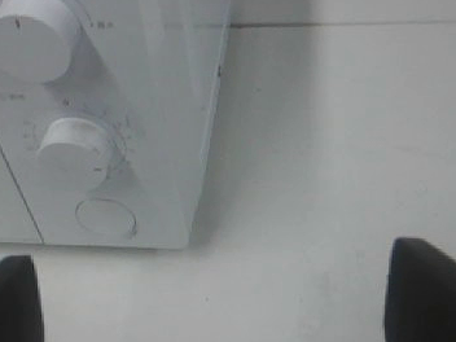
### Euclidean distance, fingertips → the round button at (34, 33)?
7.0 inches

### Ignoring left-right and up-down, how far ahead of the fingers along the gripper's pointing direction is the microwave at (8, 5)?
6.7 inches

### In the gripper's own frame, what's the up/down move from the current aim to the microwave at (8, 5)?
0.9 inches up

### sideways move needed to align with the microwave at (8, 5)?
3.0 inches to the left

